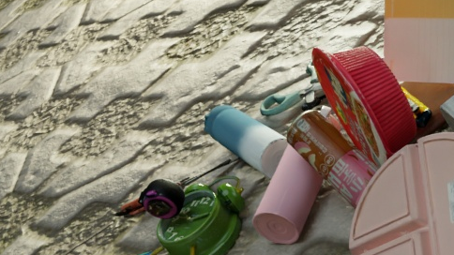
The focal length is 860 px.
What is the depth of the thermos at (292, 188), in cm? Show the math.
Edge pixels: (303, 157), (267, 240)
True size across the view: about 12.2 cm
Size in the image = sqrt((303 - 267)^2 + (240 - 157)^2) = 90 px
Distance = focal length * true size / size in the image = 860 * 12.2 / 90 = 116.6 cm
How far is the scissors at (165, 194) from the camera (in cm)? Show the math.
Edge pixels: (115, 215), (234, 160)
True size across the view: about 20.1 cm
Size in the image = sqrt((234 - 115)^2 + (215 - 160)^2) = 131 px
Distance = focal length * true size / size in the image = 860 * 20.1 / 131 = 132.0 cm
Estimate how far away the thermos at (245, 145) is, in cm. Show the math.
Edge pixels: (208, 113), (279, 162)
True size across the view: about 13.2 cm
Size in the image = sqrt((279 - 208)^2 + (162 - 113)^2) = 86 px
Distance = focal length * true size / size in the image = 860 * 13.2 / 86 = 132.0 cm
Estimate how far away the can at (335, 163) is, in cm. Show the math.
Edge pixels: (296, 118), (364, 189)
True size across the view: about 12.5 cm
Size in the image = sqrt((364 - 296)^2 + (189 - 118)^2) = 98 px
Distance = focal length * true size / size in the image = 860 * 12.5 / 98 = 109.7 cm
